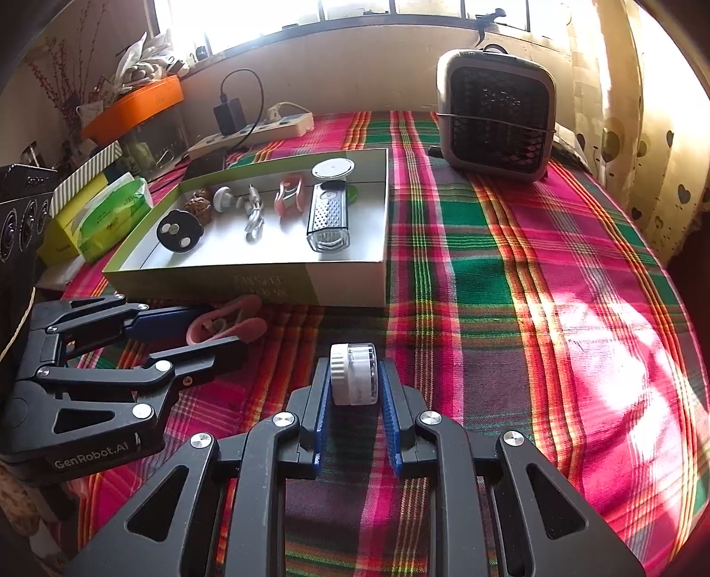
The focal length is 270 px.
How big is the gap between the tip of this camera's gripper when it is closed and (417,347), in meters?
0.03

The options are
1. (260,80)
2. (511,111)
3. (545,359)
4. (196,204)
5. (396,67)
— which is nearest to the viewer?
(545,359)

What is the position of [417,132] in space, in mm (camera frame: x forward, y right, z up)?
(340, 94, 242)

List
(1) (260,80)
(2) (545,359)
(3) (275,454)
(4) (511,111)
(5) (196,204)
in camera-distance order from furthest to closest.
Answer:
(1) (260,80) > (5) (196,204) > (4) (511,111) > (2) (545,359) > (3) (275,454)

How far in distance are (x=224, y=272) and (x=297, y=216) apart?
0.10 metres

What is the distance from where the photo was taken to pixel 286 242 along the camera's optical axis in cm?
19.7

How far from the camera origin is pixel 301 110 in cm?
45.2

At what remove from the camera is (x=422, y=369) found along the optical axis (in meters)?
0.12

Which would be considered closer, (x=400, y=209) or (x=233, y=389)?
(x=233, y=389)

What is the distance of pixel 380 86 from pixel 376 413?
22.24 inches

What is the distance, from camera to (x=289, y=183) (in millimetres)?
226

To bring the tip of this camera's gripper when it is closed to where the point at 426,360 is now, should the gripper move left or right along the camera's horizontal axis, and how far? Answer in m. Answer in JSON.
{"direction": "right", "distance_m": 0.034}

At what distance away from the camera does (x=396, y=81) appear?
407 millimetres

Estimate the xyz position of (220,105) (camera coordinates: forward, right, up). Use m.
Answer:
(0.354, -0.236, 0.342)

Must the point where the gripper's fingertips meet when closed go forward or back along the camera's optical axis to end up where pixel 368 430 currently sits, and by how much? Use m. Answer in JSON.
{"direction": "back", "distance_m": 0.019}

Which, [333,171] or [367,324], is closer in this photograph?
[367,324]

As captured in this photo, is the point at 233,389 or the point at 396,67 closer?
the point at 233,389

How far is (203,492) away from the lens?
46mm

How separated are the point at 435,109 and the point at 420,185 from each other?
36.6cm

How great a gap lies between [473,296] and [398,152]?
21.8 centimetres

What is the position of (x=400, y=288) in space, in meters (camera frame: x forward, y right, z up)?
(0.157, 0.027, 0.005)

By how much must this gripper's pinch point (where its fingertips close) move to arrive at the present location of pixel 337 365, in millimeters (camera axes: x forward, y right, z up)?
(-24, -8, 10)

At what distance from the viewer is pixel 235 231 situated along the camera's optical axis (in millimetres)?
218

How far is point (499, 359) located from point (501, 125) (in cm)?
20.5

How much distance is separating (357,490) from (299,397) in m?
0.05

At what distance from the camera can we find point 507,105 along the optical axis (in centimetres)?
16.7

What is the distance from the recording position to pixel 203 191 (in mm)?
240
